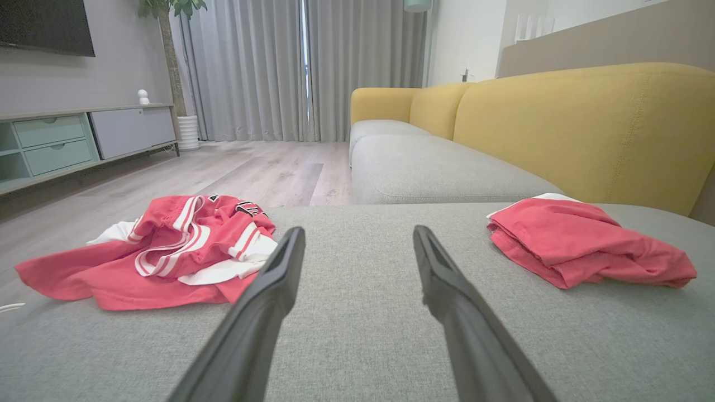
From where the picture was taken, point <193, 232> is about 34.1 cm away.
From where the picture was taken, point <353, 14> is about 321.2 cm away.
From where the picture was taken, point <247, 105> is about 352.0 cm away.
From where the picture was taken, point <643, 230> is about 40.9 cm away.
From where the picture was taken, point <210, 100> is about 348.0 cm away.
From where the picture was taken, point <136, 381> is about 19.0 cm away.
